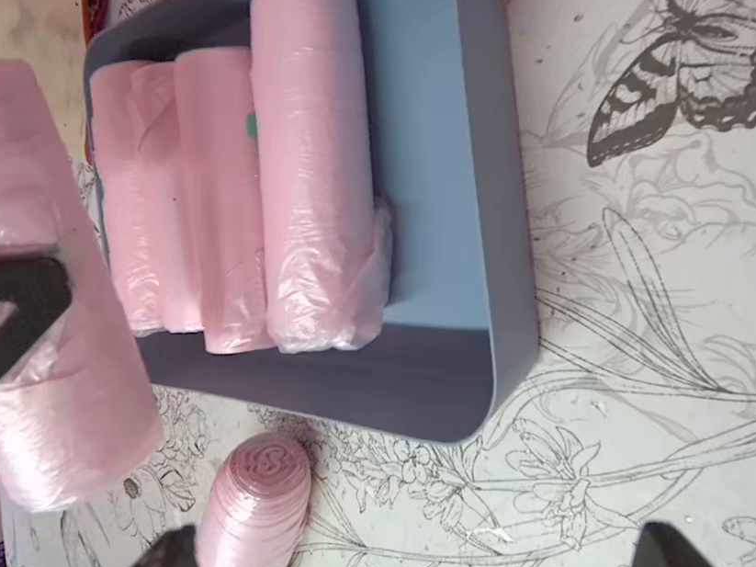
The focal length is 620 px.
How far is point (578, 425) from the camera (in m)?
0.225
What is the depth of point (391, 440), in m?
0.286
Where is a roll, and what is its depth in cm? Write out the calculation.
Pixel: (330, 250)
Edge pixels: (260, 166), (370, 159)
Size in the image = √((370 - 260)² + (166 - 159)²) = 110 px
Real size ≈ 4.5 cm
Depth = focal length · real size / size in the image = 620 · 4.5 / 110 = 25.4 cm
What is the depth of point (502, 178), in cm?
21.1
